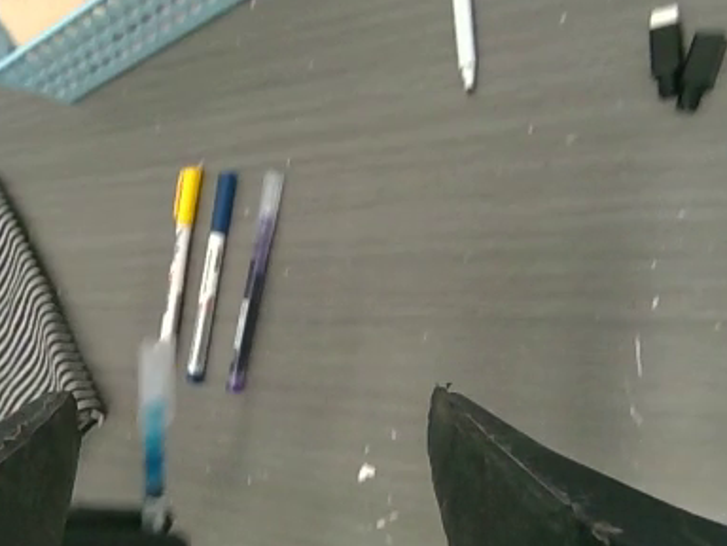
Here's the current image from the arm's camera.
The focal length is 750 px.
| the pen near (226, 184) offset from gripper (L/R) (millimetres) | left by 18 |
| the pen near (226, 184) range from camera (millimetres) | 492 |
